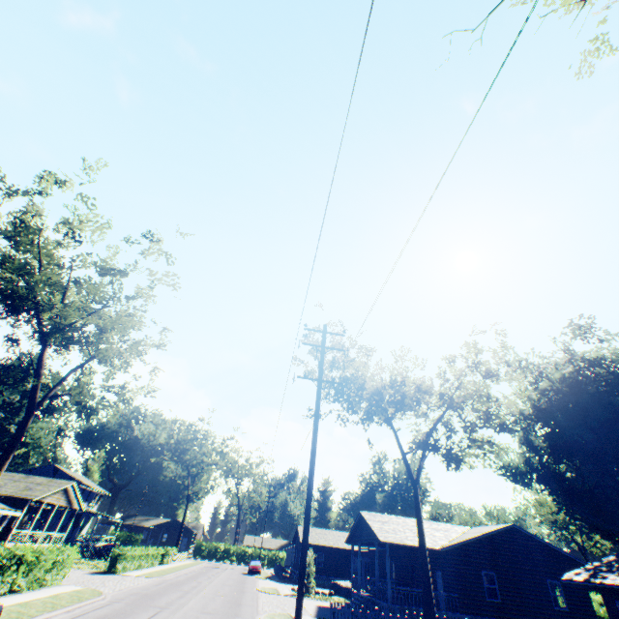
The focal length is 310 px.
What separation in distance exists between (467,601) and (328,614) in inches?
381

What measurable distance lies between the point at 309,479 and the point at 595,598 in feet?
165

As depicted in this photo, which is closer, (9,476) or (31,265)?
(31,265)

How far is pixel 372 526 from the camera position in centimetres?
2469

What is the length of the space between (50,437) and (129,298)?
52682 millimetres

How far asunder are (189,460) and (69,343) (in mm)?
42045

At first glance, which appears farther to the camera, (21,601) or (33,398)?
(33,398)

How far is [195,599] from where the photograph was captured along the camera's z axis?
813 inches

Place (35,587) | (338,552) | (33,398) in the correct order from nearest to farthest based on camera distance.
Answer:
(35,587) < (33,398) < (338,552)

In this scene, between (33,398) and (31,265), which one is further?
(31,265)

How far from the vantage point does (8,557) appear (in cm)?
1455

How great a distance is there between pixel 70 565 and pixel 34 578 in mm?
3921

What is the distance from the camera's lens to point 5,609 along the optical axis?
489 inches

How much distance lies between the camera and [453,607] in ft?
71.4

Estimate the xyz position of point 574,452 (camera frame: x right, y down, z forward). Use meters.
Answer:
(27.38, 14.71, 31.92)

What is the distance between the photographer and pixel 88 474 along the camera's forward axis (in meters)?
76.5

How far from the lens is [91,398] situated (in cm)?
2211

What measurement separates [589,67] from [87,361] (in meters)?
32.7

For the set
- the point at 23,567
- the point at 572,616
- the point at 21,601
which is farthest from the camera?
the point at 572,616

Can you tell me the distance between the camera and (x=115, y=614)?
14.4 meters

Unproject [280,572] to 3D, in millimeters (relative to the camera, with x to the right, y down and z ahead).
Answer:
(-4221, 37570, 44281)

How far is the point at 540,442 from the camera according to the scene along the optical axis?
3475cm

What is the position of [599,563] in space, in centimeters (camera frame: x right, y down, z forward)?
(1287, 1128, 1375)
